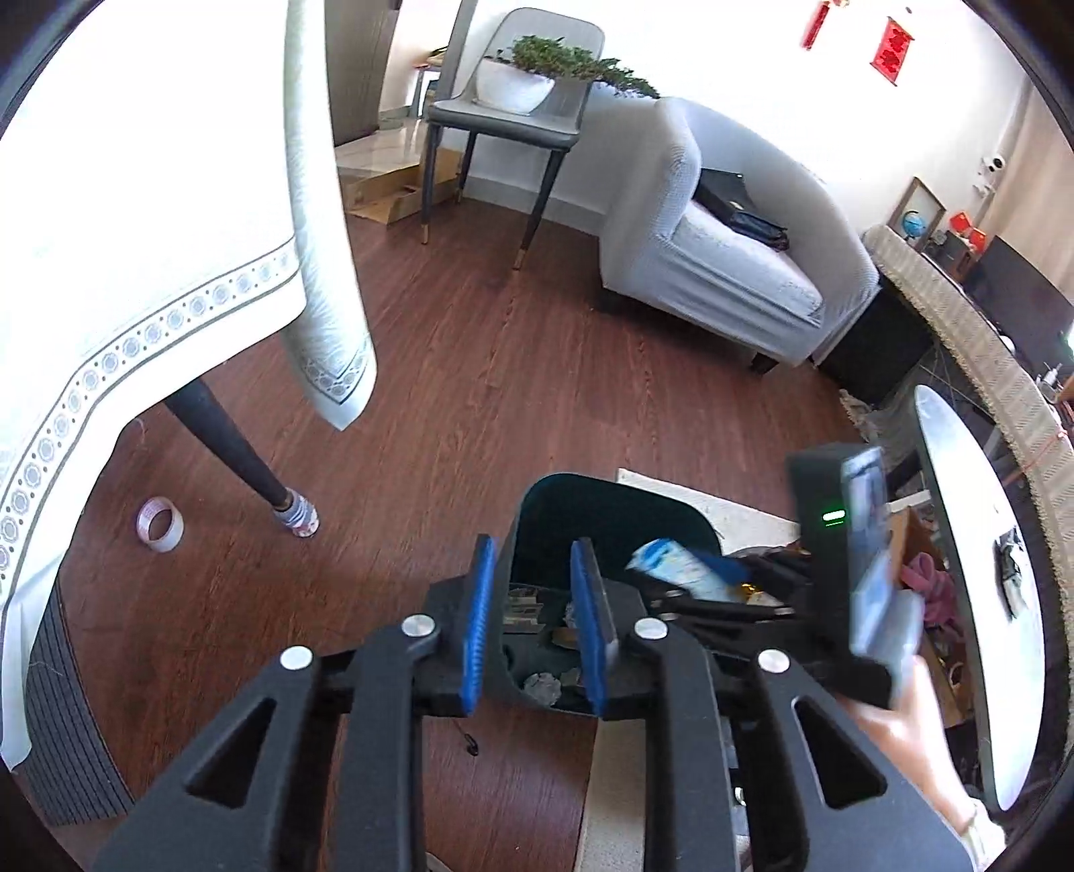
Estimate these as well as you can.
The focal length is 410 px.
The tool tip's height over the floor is 470 mm.
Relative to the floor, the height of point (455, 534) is 0 mm.
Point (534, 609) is 16 mm above the floor.
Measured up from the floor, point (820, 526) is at 505 mm.
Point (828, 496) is 514 mm above the floor.
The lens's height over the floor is 591 mm.
